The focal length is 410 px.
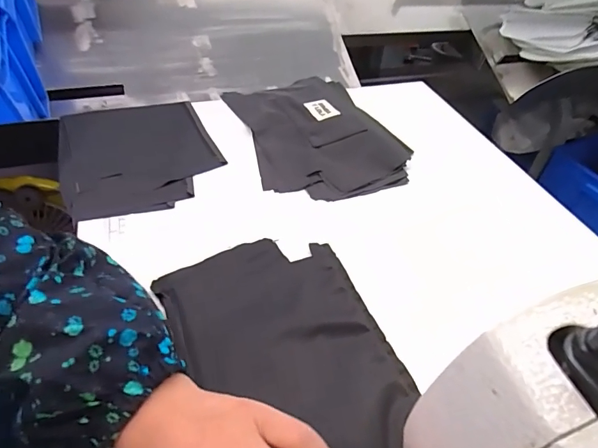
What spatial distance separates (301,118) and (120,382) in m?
0.413

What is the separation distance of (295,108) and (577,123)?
3.366 ft

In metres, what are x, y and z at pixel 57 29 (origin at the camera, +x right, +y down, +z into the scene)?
(-0.421, -0.342, 0.745)

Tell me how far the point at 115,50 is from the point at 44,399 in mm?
683

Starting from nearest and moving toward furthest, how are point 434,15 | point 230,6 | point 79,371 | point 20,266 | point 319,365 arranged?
point 79,371 < point 20,266 < point 319,365 < point 230,6 < point 434,15

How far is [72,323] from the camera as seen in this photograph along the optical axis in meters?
0.252

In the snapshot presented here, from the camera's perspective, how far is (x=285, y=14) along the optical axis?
86.3 centimetres

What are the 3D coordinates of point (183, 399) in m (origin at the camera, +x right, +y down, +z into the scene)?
(-0.068, 0.104, 0.248)

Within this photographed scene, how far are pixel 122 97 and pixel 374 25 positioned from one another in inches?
22.35

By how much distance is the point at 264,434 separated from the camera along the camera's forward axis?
0.221 meters

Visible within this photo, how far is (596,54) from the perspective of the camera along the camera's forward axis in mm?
814

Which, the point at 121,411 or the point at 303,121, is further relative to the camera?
the point at 303,121

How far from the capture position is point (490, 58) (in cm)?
93.8

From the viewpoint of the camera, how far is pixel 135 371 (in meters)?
0.251

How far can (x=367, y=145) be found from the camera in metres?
0.527

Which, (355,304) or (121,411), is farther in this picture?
(355,304)

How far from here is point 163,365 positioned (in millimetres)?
261

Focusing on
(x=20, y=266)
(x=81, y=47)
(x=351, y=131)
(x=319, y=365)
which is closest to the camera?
(x=20, y=266)

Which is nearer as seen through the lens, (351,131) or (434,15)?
(351,131)

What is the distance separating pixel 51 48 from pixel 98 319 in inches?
26.18

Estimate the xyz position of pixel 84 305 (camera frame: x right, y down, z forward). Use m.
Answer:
(-0.133, 0.051, 0.263)

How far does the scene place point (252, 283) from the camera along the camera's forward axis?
379 mm

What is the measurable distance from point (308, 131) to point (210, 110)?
0.153 metres
